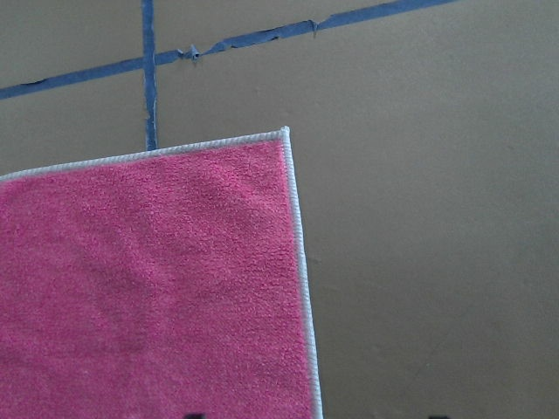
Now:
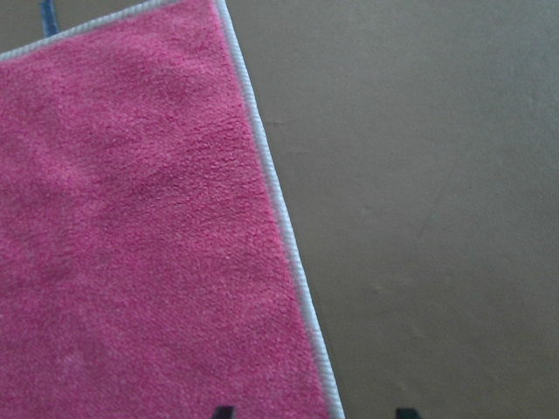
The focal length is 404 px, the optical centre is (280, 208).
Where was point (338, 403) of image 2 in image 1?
out of view
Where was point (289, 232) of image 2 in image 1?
[313, 354]
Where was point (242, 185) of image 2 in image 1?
[282, 307]
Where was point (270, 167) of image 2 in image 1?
[306, 297]
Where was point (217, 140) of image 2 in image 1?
[268, 267]
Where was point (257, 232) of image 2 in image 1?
[288, 349]
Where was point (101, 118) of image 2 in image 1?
[182, 229]
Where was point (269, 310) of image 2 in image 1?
[289, 413]
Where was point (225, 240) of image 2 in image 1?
[263, 350]
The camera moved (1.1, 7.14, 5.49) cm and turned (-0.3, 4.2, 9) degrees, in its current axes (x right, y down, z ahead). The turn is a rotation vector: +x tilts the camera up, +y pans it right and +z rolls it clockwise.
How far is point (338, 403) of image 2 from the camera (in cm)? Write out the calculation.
Match in image 1: out of view, so can't triangulate
Depth by eye ≈ 16.9 cm
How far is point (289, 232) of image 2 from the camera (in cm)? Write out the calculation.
Match in image 1: (313, 354)
Lens distortion: small
Without the rotation = (313, 354) rotated by (0.3, -4.2, -9) degrees = (305, 346)
Shift in y = 346 - 232 = 114 px
Pixels from centre = 346 - 208 = 138 px
Depth = (focal length × move down - pixels from centre × move ahead) / shift = (404 × 7.14 - 138 × 5.49) / 114 = (2884.56 - 757.62) / 114 = 2126.94 / 114 = 18.7 cm
